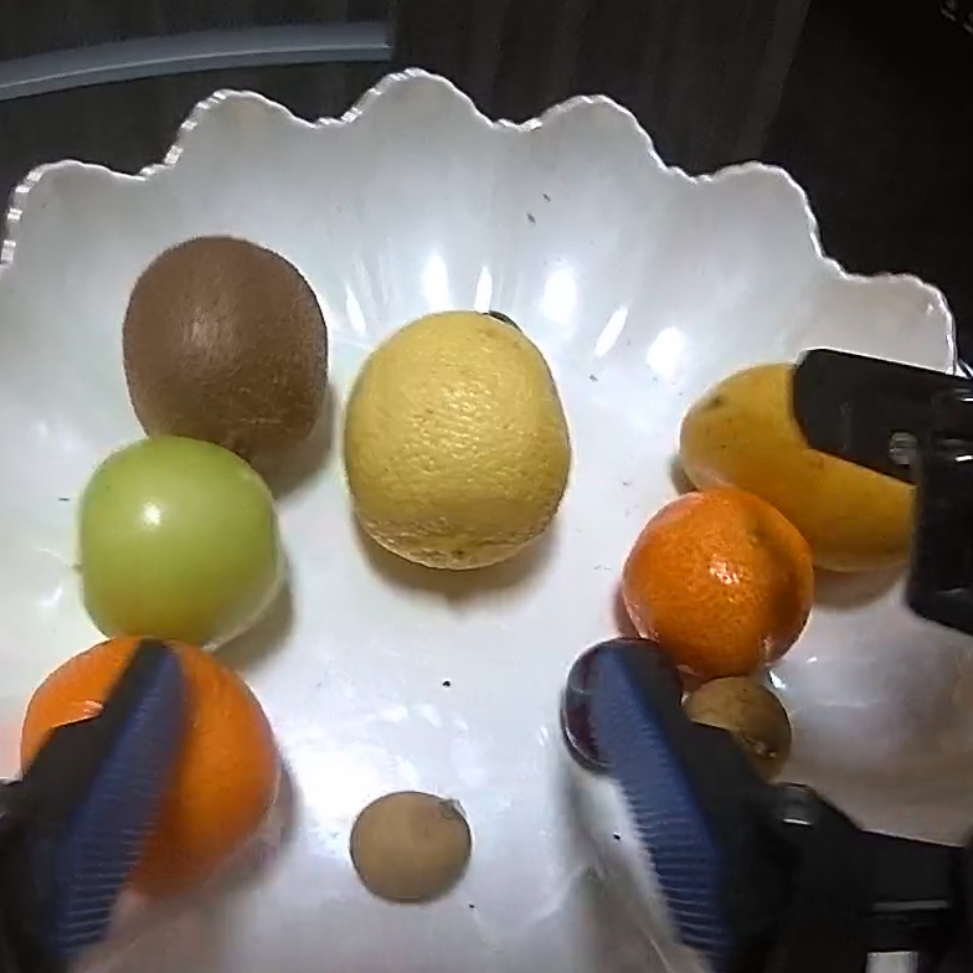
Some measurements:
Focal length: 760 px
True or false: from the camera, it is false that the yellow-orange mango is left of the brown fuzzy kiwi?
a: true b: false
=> a: true
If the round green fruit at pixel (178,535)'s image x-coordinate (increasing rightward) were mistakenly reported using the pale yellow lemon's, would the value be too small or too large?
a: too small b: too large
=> b: too large
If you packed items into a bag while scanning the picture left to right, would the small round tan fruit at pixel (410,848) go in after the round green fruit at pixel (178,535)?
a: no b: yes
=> b: yes
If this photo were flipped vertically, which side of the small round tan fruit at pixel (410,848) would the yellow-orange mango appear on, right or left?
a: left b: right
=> b: right
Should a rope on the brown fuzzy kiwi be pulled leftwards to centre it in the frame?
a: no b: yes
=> a: no
